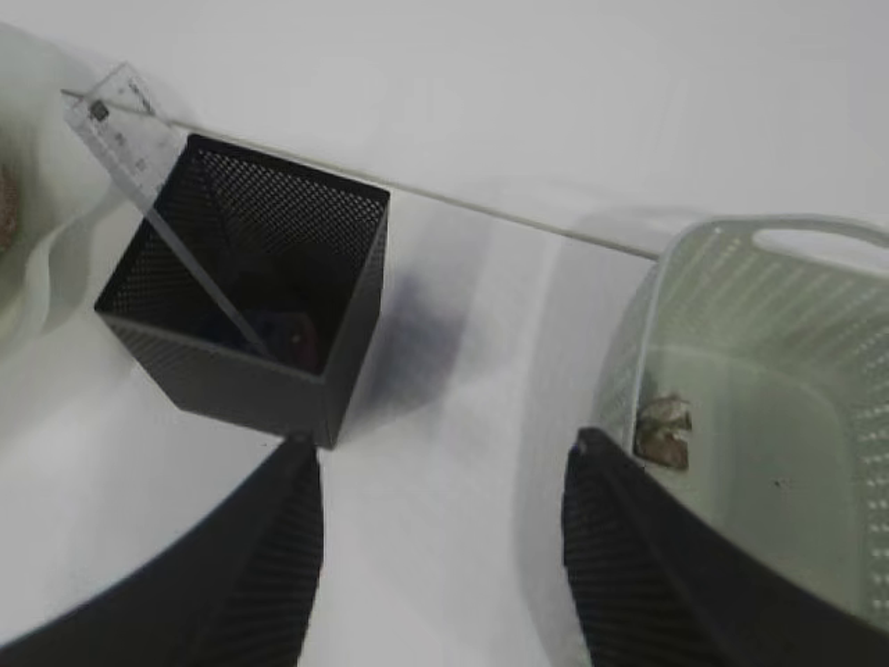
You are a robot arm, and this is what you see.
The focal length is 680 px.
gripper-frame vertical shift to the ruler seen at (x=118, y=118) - 3.9 centimetres up
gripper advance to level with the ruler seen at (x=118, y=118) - 11.3 centimetres
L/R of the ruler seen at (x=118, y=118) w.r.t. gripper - left
